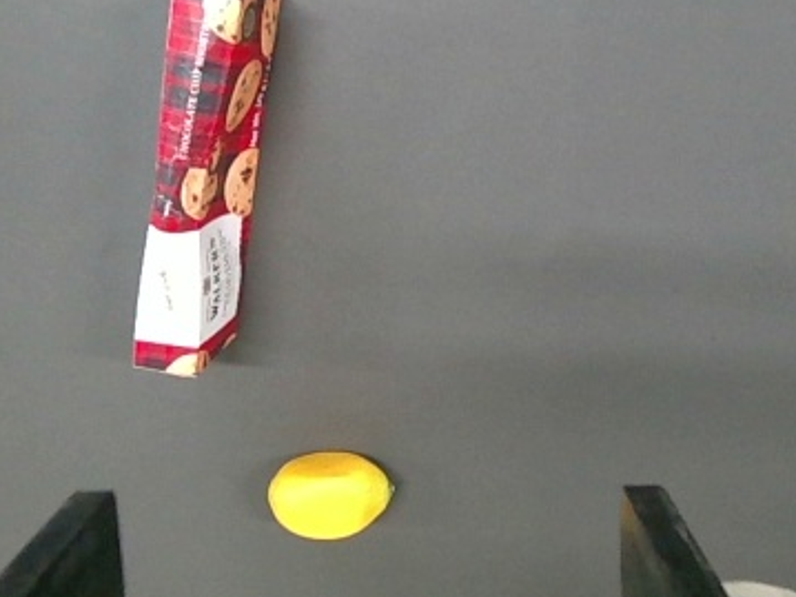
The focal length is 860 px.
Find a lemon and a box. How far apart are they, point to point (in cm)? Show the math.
Lemon: pixel (324, 493), depth: about 56.3 cm
Box: pixel (222, 32), depth: about 46.5 cm
Offset across the image: about 28.5 cm
Depth offset = 56.3 - 46.5 = 9.8 cm
Straight-line distance = sqrt(offset across the image^2 + depth offset^2) = sqrt(28.5^2 + 9.8^2) = 30.1 cm
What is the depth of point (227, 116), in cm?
49.4
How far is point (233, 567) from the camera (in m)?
0.615
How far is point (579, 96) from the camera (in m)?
0.557
